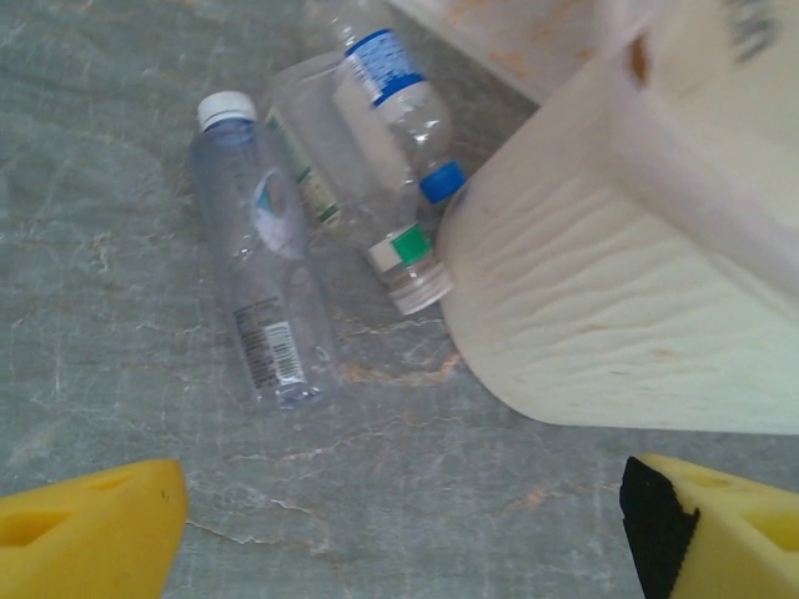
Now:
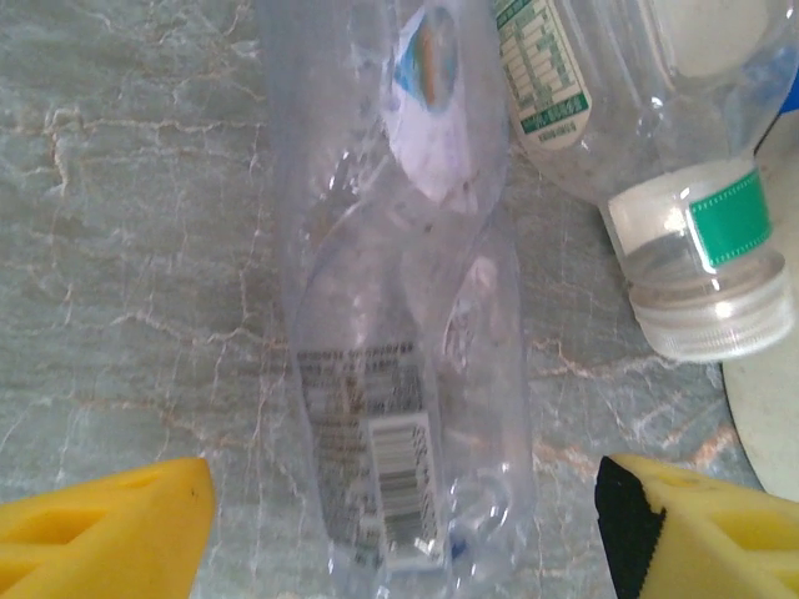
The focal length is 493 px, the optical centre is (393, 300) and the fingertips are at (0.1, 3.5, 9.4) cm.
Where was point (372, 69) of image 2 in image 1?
[247, 204]
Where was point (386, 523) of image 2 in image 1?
[278, 364]
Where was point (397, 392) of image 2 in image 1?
[274, 315]
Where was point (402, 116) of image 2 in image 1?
[262, 220]
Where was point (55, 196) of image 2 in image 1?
[102, 273]
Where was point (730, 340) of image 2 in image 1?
[426, 296]
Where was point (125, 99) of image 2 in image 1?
[131, 227]
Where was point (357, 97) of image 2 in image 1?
[243, 215]
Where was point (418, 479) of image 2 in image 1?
[287, 346]
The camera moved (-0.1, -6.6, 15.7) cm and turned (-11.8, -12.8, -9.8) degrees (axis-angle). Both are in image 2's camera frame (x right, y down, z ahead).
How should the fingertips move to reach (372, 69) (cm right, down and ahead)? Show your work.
Same point in image 1: (247, 204)
Lens distortion: small, but the point shifts too little to triangulate reliably
Depth ≈ 10.0 cm
Right of the camera = (x − centre x) × depth ÷ focal length = (372 − 393) × 10.0 ÷ 493 = -0.4 cm
Down from the camera = (y − centre y) × depth ÷ focal length = (69 − 300) × 10.0 ÷ 493 = -4.7 cm
Offset = (right, down, depth) − fingertips = (-0.4, -4.7, 10.0) − (0.1, 3.5, 9.4) = (-0.5, -8.2, 0.6) cm
Is that point where the fingertips would close? no
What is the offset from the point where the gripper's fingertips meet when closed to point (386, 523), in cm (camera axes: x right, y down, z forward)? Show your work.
Same point in image 1: (278, 364)
Lens distortion: small
Without the rotation = (278, 364) rotated by (11.8, 12.8, 9.8) degrees = (390, 251)
Disparity in y = 251 − 523 = -272 px
Pixels from centre = 251 − 300 = -49 px
Depth = (focal length × move down − pixels from centre × move ahead) ÷ disparity = (493 × (-6.6) − (-49) × 15.7) ÷ (-272) = (-3253.8 − (-769.3)) ÷ (-272) = -2484.5 ÷ (-272) = 9.1 cm
Right of the camera = (x − centre x) × depth ÷ focal length = (386 − 393) × 9.1 ÷ 493 = -0.1 cm
Down from the camera = (y − centre y) × depth ÷ focal length = (523 − 300) × 9.1 ÷ 493 = 4.1 cm
Offset = (right, down, depth) − fingertips = (-0.1, 4.1, 9.1) − (0.1, 3.5, 9.4) = (-0.2, 0.6, -0.3) cm
Is that point where the fingertips would close? yes
